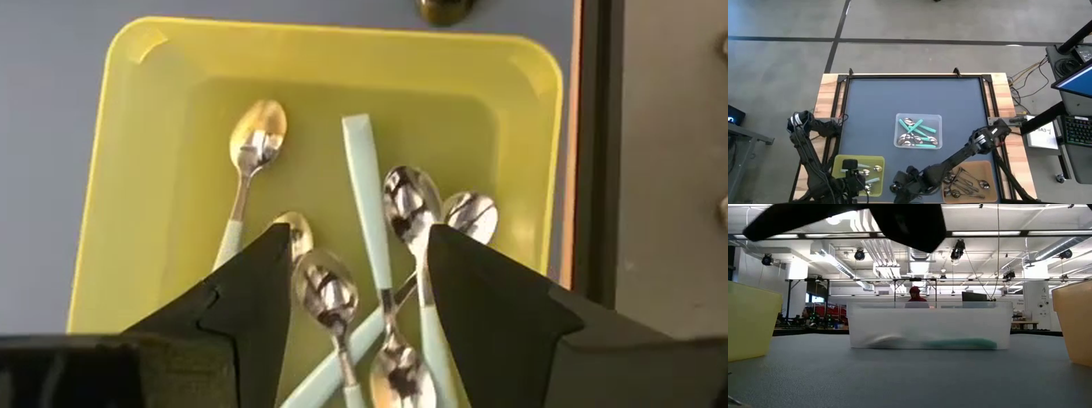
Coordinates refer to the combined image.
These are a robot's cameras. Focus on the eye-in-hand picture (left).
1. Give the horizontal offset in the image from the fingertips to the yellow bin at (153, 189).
Left: 10 centimeters
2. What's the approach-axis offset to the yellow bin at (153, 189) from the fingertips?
12 centimeters
